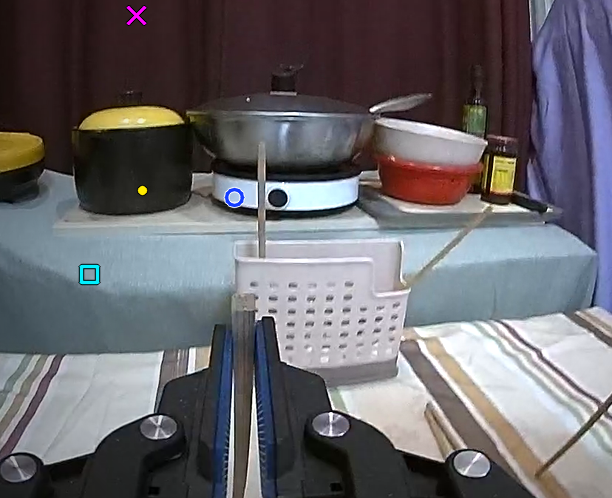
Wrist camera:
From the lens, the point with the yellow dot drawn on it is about 27.2 inches away.
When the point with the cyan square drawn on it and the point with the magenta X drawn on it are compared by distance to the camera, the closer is the point with the cyan square drawn on it.
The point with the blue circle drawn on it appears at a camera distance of 27.4 inches.
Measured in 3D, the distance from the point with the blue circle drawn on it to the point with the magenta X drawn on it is 24.2 inches.
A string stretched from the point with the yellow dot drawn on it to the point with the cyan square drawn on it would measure 7.2 inches.
